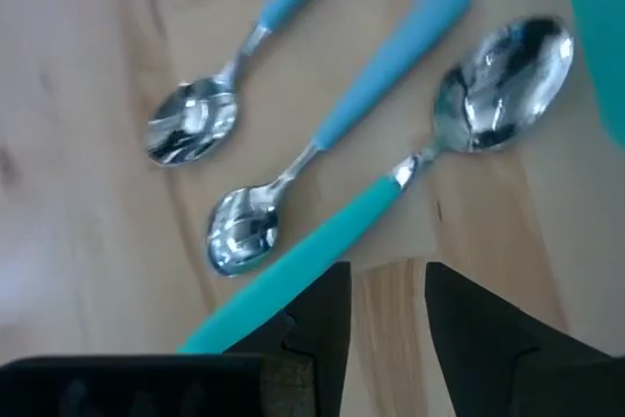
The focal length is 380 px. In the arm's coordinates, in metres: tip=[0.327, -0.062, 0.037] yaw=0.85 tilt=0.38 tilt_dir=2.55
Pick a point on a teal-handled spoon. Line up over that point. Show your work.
Teal-handled spoon: pixel (364, 220)
Spot straight below the gripper: (386, 262)
Error right in the image ≈ -0.008 m
Error up in the image ≈ 0.017 m
Image right, in the arm's axes = (cos(yaw), sin(yaw)) = (cos(0.85), sin(0.85)) = (0.660, 0.751)
Image up, in the arm's axes = (-sin(yaw), cos(yaw)) = (-0.751, 0.660)
Move = error right × image right + error up × image up = -0.008 × (0.660, 0.751) + 0.017 × (-0.751, 0.660) = (-0.018, 0.005) m
Goal = tip + move = (0.327, -0.062) + (-0.018, 0.005) = (0.309, -0.057) m
Distance to move = √((-0.018)² + 0.005²) = 0.019 m
Lined up before the move (within 0.02 m)? 0.019 < 0.02, so yes
